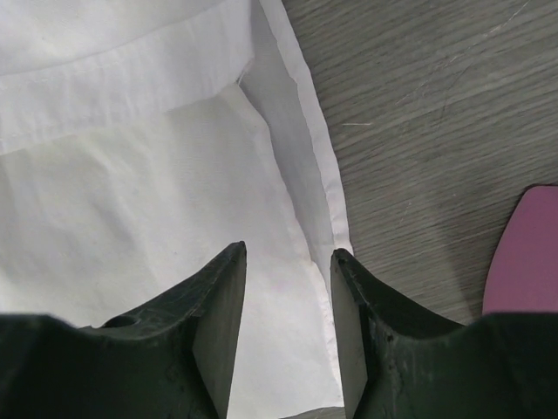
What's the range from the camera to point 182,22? Point 182,22 sits 0.14 m from the camera.
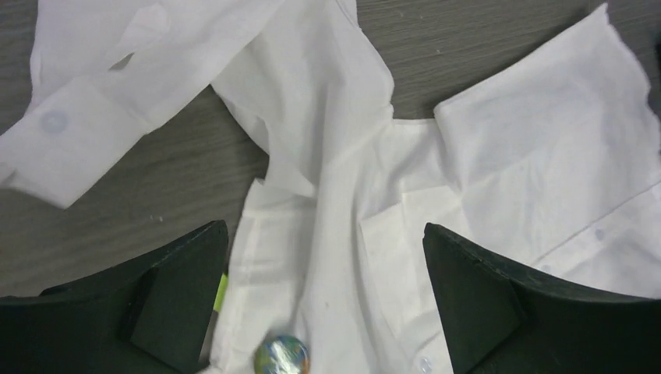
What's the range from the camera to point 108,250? Point 108,250 sits 0.24 m from the camera.
